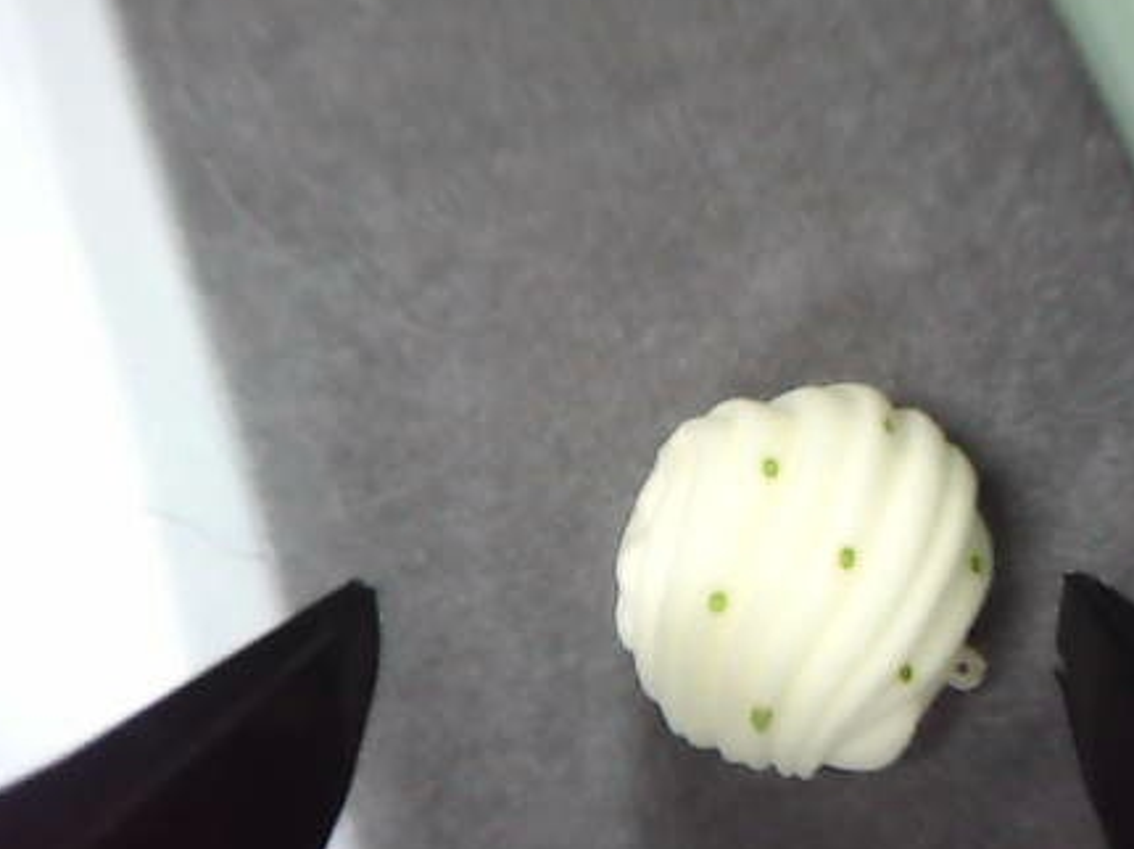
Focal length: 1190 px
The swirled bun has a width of 5.3 cm.
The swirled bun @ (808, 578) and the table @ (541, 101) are 9.9 cm apart.
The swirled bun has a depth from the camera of 15.9 cm.
